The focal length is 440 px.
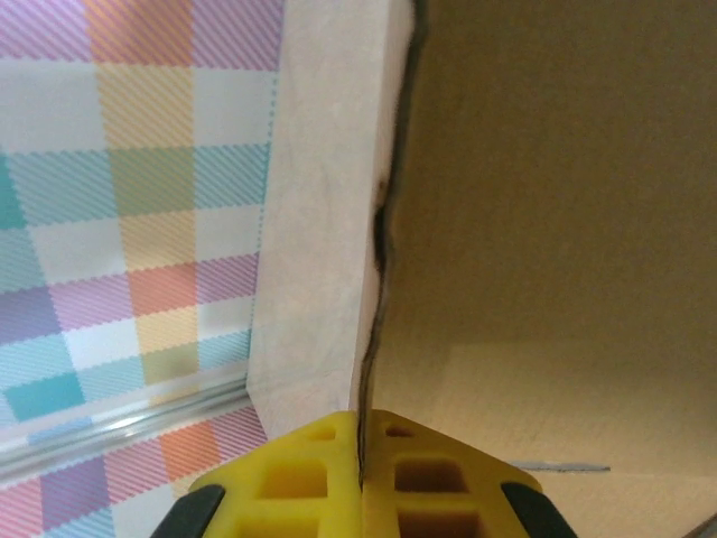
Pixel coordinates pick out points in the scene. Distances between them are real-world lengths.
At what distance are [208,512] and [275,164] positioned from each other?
47.4cm

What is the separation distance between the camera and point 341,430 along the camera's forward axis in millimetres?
80

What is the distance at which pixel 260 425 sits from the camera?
0.834 meters

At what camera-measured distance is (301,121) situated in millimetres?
425

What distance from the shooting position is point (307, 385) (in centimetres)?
53.9

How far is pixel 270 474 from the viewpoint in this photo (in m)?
0.069

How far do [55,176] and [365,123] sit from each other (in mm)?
337

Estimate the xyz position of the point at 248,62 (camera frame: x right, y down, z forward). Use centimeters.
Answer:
(-11.1, -22.0, 46.2)

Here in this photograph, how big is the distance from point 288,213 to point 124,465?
55.1cm

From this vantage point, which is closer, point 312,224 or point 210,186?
point 312,224

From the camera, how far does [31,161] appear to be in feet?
1.410

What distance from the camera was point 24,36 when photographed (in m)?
0.365

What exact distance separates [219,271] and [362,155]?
1.210 feet

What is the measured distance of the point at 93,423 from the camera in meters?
0.732

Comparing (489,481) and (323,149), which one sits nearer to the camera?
(489,481)

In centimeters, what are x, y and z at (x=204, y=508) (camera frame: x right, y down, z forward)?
(-2.0, 3.2, 5.8)

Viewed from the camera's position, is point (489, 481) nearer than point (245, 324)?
Yes
